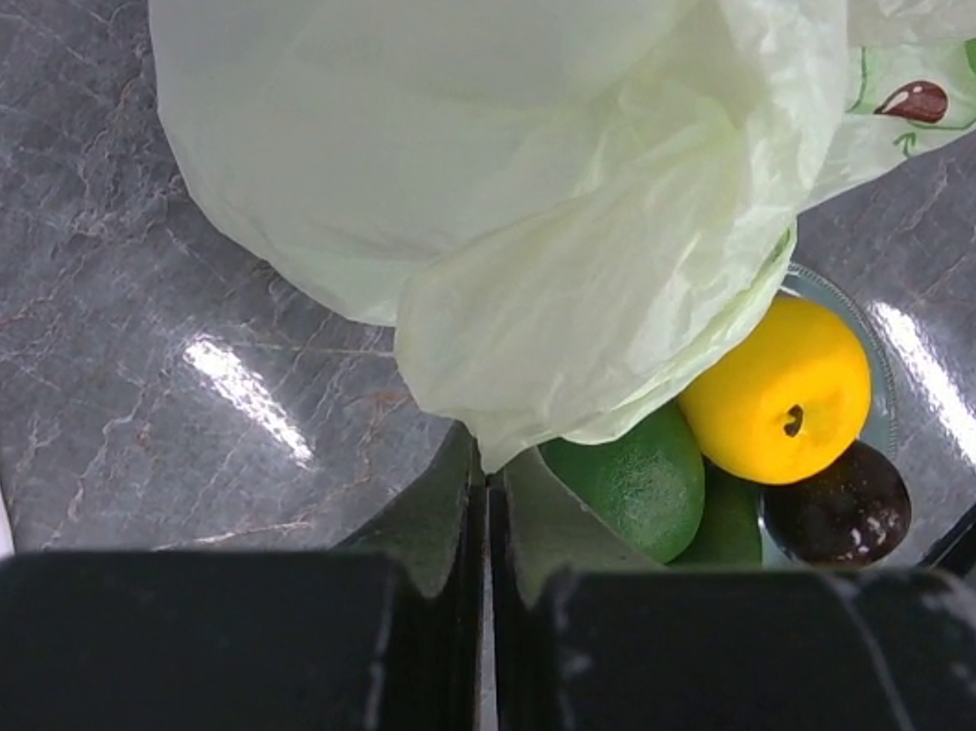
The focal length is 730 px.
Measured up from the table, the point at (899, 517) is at 6.8 cm.
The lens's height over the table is 29.7 cm.
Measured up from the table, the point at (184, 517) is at 0.0 cm.
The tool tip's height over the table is 16.2 cm.
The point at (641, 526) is 6.5 cm above the table.
